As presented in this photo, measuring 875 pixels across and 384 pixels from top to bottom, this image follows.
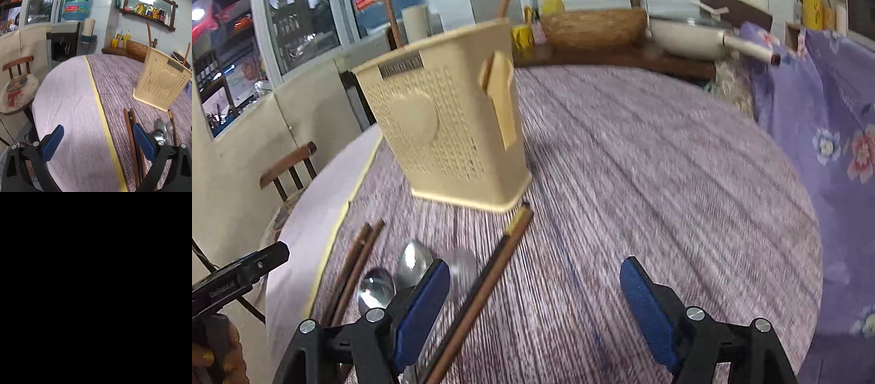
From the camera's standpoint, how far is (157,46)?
2.856 ft

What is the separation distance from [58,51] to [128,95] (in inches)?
32.85

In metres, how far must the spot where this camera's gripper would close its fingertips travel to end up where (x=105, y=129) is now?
0.048

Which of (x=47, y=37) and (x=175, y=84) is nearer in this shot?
(x=175, y=84)

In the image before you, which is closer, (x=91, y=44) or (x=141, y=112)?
(x=141, y=112)

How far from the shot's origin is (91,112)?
0.196 metres

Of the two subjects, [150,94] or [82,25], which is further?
[82,25]

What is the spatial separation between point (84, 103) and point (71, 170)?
0.485 ft

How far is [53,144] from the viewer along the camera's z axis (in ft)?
0.245

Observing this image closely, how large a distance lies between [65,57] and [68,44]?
5.59 inches

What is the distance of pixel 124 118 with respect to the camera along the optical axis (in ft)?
0.633

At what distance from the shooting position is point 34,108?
7.08 inches

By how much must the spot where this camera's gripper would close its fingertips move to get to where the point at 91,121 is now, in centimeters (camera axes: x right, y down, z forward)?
(-1.2, 1.1, 4.8)

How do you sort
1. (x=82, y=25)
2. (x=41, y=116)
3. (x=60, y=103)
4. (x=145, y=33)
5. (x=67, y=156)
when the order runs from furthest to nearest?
(x=145, y=33), (x=82, y=25), (x=60, y=103), (x=41, y=116), (x=67, y=156)

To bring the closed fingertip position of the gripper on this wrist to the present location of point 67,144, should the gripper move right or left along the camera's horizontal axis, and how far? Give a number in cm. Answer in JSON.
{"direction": "left", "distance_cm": 5.3}

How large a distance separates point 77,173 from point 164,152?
0.398ft

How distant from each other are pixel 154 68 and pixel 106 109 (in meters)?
0.155

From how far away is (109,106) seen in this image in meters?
0.217

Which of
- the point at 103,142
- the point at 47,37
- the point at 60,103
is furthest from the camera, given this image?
the point at 47,37

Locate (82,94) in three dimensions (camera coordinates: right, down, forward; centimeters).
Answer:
(-3.5, -0.3, 23.5)

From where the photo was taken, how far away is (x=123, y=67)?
16.91 inches

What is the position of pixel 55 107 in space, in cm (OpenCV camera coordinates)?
(-9.3, 2.5, 19.2)

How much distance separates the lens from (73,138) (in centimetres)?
14.4

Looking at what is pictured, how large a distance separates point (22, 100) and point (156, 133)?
1.670 ft

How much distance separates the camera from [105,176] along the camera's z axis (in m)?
0.097

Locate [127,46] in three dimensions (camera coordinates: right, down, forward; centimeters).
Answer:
(32.3, -52.2, 81.0)

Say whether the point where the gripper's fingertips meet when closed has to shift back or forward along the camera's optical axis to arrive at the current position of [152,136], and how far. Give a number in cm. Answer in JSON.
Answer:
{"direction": "back", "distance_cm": 5.9}
